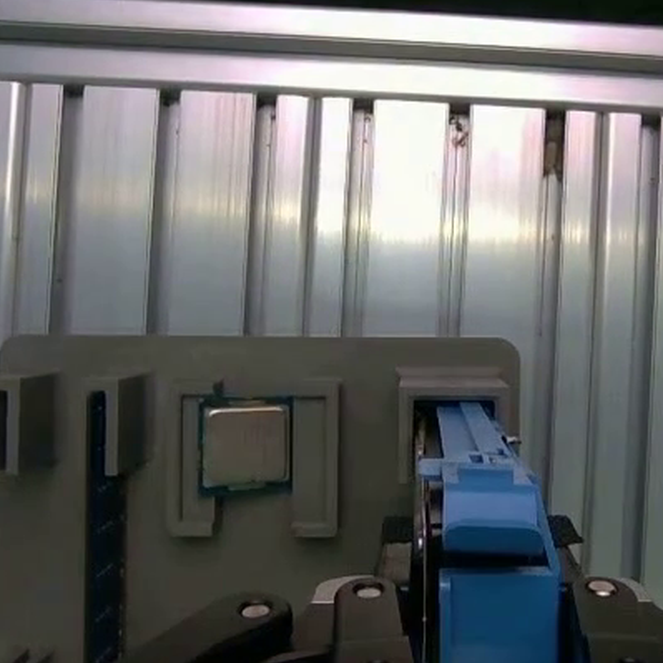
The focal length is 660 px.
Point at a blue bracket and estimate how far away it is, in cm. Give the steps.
Pixel: (499, 575)
Edge pixels: (442, 549), (550, 537)
Size in pixels = √((550 − 442)² + (549 − 537)²) = 109 px
Actual size ≈ 2.0 cm
Distance from the camera = focal length × actual size / size in pixels = 660 × 2.0 / 109 = 12.1 cm
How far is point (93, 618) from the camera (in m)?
0.24
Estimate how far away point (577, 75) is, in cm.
27.5
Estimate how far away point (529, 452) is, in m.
0.27
